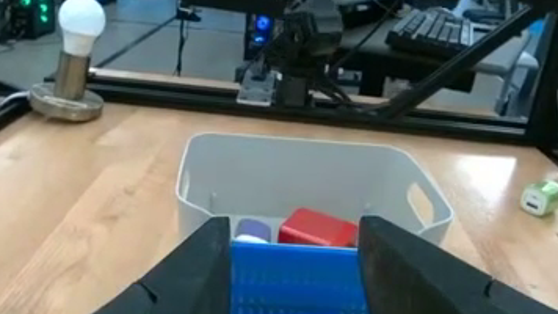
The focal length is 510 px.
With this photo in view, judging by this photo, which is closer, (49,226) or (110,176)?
(49,226)

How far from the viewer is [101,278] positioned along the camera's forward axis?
37.5 cm

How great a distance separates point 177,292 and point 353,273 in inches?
11.31

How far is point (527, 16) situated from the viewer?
678 millimetres

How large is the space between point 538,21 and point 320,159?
0.458 metres

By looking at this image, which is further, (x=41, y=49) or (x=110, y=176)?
(x=41, y=49)

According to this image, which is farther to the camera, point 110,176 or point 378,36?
point 378,36

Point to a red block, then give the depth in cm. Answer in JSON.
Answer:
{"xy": [318, 231], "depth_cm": 41.6}

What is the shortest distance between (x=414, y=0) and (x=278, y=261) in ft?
4.645

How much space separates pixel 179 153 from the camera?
1.960 feet

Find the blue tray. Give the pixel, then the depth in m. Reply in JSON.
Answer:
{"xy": [292, 281], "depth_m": 0.344}

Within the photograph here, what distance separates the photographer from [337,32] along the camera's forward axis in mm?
723

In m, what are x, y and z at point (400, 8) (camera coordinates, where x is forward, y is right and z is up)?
(1.355, 0.318, 0.392)

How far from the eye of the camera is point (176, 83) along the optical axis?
80.0 cm

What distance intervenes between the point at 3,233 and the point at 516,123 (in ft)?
2.308

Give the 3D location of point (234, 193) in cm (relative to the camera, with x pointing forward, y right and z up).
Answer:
(46.9, -4.2, -3.4)

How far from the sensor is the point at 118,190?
1.644 ft

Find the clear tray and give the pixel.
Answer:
(209, 165)

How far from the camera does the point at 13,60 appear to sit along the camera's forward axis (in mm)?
3819

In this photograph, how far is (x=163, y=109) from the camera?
0.733 m
